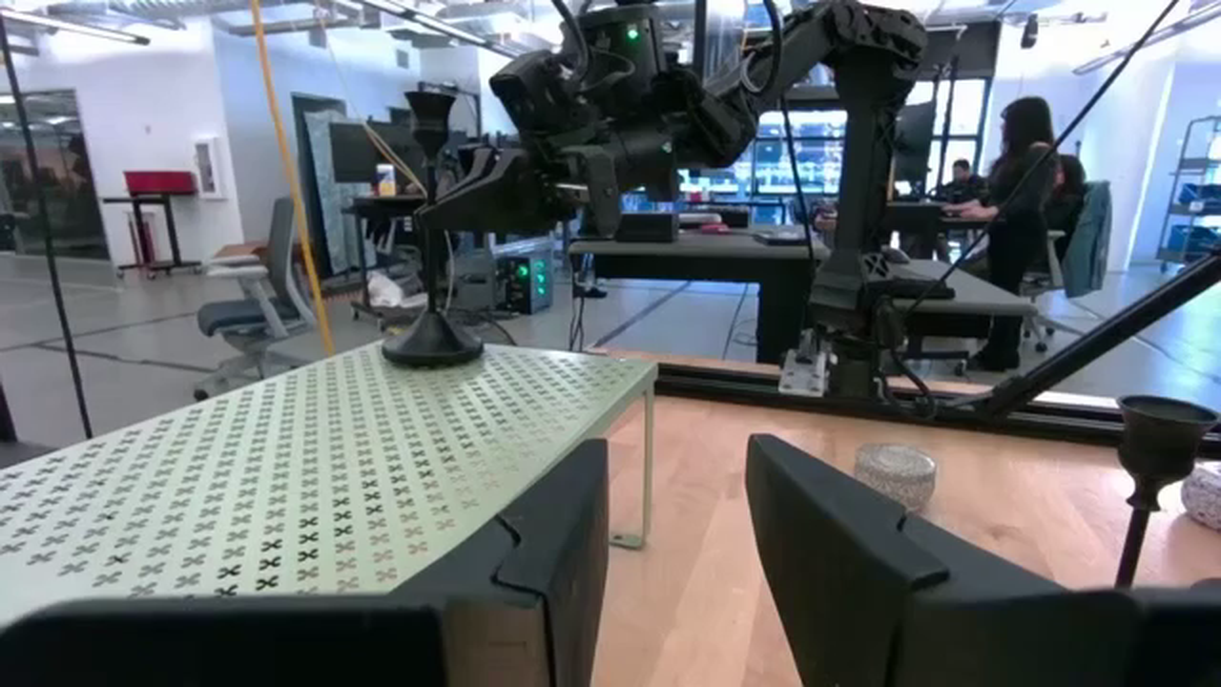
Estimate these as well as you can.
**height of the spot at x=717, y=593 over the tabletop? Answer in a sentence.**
The spot at x=717, y=593 is 0 millimetres above the tabletop.

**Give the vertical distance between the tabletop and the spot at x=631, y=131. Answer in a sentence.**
Relative to the tabletop, the height of the spot at x=631, y=131 is 289 millimetres.

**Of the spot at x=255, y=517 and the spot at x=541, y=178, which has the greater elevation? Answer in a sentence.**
Of the spot at x=255, y=517 and the spot at x=541, y=178, the spot at x=541, y=178 is higher.

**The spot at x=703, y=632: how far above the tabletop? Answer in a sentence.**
Measured up from the tabletop, the spot at x=703, y=632 is at 0 millimetres.

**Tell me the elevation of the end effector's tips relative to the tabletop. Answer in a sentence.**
To bring its tips level with the tabletop, the hand must descend 217 millimetres.

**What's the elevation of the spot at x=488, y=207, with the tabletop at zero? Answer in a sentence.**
Measured up from the tabletop, the spot at x=488, y=207 is at 235 millimetres.

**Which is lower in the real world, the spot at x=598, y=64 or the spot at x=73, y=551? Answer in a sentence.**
Of the spot at x=598, y=64 and the spot at x=73, y=551, the spot at x=73, y=551 is lower.

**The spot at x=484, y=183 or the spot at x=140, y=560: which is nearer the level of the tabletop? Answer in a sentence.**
Of the spot at x=484, y=183 and the spot at x=140, y=560, the spot at x=140, y=560 is lower.

